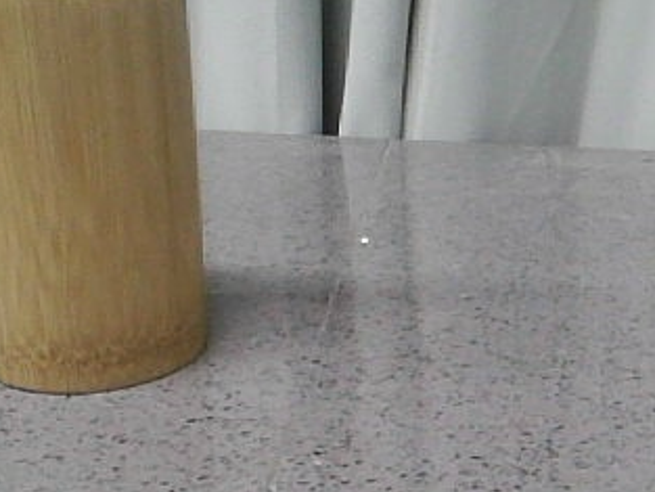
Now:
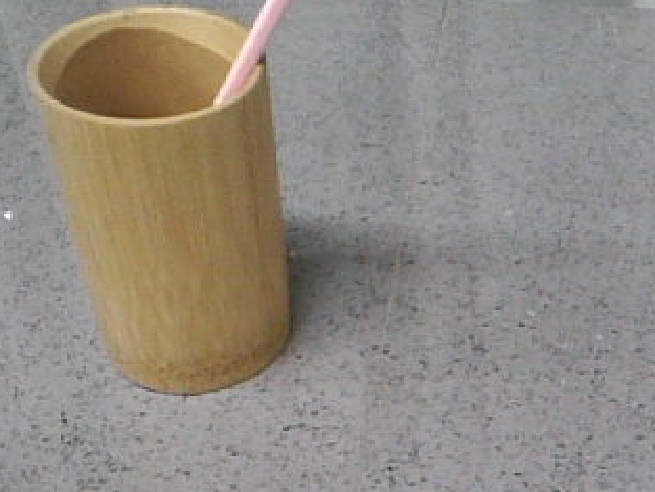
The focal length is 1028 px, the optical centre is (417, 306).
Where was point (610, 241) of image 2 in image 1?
[567, 286]
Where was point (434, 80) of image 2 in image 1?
[375, 184]
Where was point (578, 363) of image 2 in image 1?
[541, 370]
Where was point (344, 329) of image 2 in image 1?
[268, 345]
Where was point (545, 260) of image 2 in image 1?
[497, 298]
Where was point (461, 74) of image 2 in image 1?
[403, 181]
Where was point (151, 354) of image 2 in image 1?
[30, 333]
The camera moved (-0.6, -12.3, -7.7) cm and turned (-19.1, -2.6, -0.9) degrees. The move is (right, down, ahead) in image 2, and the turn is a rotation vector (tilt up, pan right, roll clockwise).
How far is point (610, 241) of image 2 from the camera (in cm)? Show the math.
Same point in image 1: (567, 286)
Lens distortion: small
Corrected for the turn = (567, 286) rotated by (19.1, 2.6, 0.9) degrees = (630, -71)
Disparity in y = -71 - 241 = -312 px
Pixels from centre = -71 - 306 = -377 px
Depth = (focal length * move down - pixels from centre * move ahead) / disparity = (1028 * (-12.3) - (-377) * (-7.7)) / (-312) = (-12644.4 - 2902.9) / (-312) = -15547.3 / (-312) = 49.8 cm
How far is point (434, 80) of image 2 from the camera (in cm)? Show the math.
Same point in image 1: (375, 184)
Lens distortion: small
Corrected for the turn = (375, 184) rotated by (19.1, 2.6, 0.9) degrees = (425, -193)
Disparity in y = -193 - 80 = -273 px
Pixels from centre = -193 - 306 = -499 px
Depth = (focal length * move down - pixels from centre * move ahead) / disparity = (1028 * (-12.3) - (-499) * (-7.7)) / (-273) = (-12644.4 - 3842.3) / (-273) = -16486.7 / (-273) = 60.4 cm
